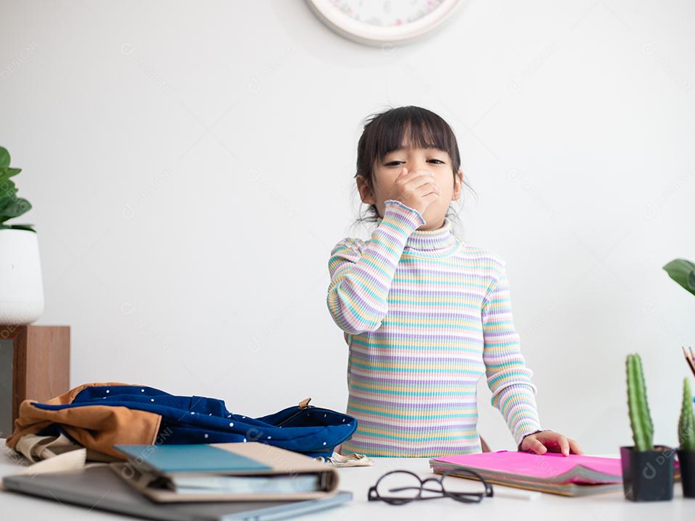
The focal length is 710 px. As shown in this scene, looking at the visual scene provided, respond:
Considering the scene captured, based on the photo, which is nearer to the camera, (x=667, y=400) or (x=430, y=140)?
(x=430, y=140)

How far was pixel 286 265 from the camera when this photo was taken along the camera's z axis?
1.83m

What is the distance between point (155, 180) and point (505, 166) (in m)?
0.91

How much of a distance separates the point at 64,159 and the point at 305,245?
2.12ft

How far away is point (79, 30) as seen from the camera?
182cm

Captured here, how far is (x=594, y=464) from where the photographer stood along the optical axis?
0.73 m

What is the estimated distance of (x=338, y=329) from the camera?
1.83 m

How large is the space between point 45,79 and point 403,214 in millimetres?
1167

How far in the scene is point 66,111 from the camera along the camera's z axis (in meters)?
1.80

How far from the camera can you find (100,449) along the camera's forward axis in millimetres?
739

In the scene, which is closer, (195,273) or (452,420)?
(452,420)

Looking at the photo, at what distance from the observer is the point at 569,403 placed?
186 centimetres

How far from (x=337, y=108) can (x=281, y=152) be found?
185 mm

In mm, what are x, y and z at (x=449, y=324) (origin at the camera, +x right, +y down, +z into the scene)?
(170, 107, 1195)

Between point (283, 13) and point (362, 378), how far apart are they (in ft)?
3.54

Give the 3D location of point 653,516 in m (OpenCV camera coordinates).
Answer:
(0.24, 0.20, 0.57)

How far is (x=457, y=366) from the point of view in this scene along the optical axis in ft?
3.88

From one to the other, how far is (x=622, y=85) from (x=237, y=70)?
1.04 metres

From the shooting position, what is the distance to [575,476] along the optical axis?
25.9 inches

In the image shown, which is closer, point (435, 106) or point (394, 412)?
point (394, 412)

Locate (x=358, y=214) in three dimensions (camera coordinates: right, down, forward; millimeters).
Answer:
(28, -116, 1790)
